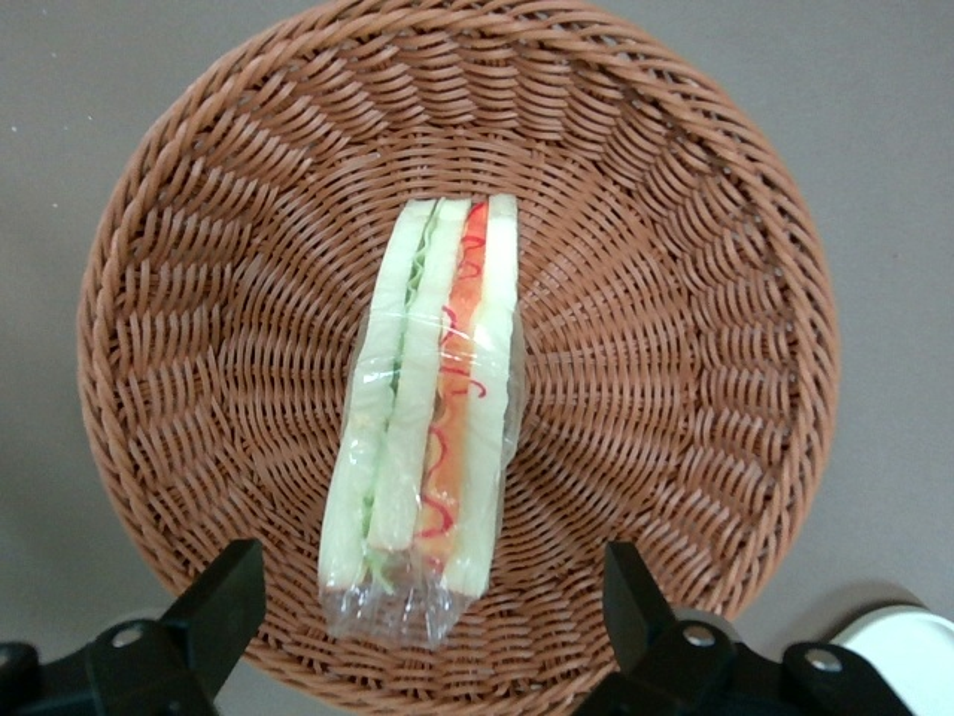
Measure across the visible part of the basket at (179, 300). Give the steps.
Actual size ≈ 29.0 cm
Edges: (79, 358), (838, 358)
Size in pixels = 838 - 79 = 759 px
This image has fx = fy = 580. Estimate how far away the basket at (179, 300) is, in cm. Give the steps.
Depth = focal length * actual size / size in pixels = 580 * 29.0 / 759 = 22.2 cm
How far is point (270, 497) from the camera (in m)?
0.281
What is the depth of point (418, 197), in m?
0.244
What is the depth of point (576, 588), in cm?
27.1
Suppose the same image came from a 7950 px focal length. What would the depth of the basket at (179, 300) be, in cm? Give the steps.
Depth = focal length * actual size / size in pixels = 7950 * 29.0 / 759 = 303.8 cm
